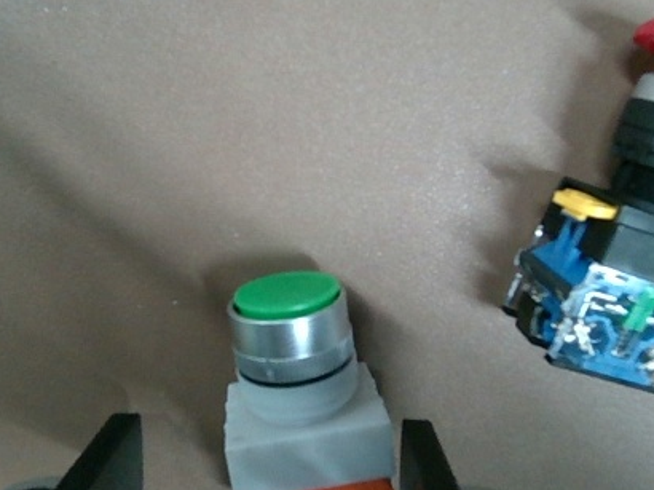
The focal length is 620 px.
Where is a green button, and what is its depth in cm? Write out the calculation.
Location: (295, 292)
Edge pixels: (233, 302), (340, 287)
Size in the image = √((340 - 233)² + (302 - 287)²) = 108 px
Real size ≈ 2.4 cm
Depth = focal length · real size / size in the image = 620 · 2.4 / 108 = 13.8 cm
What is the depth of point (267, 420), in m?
0.135
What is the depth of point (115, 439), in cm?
14.1
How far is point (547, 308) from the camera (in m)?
0.143
